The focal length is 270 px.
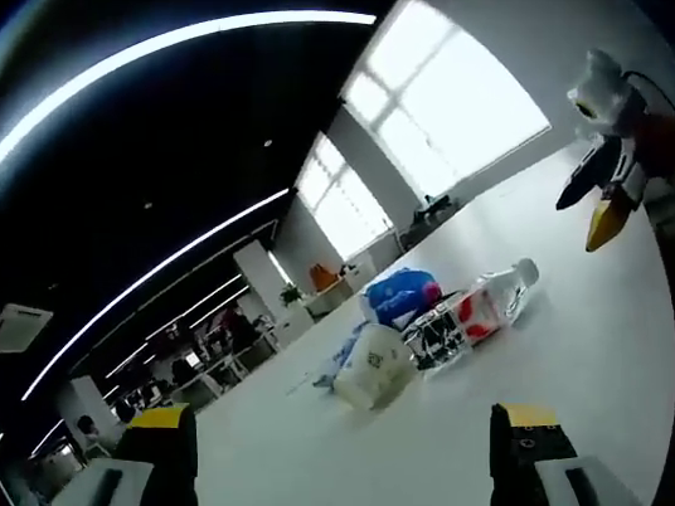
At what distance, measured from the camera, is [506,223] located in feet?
1.990

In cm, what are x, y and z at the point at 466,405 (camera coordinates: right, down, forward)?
(11.0, 12.8, 18.0)

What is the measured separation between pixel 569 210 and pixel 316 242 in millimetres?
5219

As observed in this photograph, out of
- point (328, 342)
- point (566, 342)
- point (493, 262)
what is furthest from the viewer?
point (328, 342)

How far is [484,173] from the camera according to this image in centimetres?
211.2

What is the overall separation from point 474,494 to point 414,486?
50 mm

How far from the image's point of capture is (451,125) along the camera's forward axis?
7.080ft

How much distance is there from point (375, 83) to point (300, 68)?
2.791 ft

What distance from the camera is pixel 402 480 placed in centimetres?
14.2

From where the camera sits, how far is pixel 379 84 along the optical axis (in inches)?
98.84

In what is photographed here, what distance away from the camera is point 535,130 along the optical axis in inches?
59.58

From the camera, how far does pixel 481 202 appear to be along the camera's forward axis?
130.1 cm

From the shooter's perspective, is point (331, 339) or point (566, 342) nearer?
point (566, 342)

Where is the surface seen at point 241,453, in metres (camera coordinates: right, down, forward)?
(-0.174, 0.338, 0.340)

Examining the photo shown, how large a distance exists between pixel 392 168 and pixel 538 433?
3268 mm

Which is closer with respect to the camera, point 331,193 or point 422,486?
point 422,486

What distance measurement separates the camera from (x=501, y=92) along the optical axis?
5.132 ft

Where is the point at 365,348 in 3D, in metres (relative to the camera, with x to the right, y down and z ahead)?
(0.033, 0.112, 0.299)

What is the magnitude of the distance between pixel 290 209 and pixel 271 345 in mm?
3618

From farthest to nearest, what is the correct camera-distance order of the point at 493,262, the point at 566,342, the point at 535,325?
1. the point at 493,262
2. the point at 535,325
3. the point at 566,342

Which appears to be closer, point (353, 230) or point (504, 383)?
point (504, 383)

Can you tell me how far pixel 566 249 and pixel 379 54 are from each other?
289.5 centimetres

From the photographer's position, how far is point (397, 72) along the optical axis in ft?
7.351
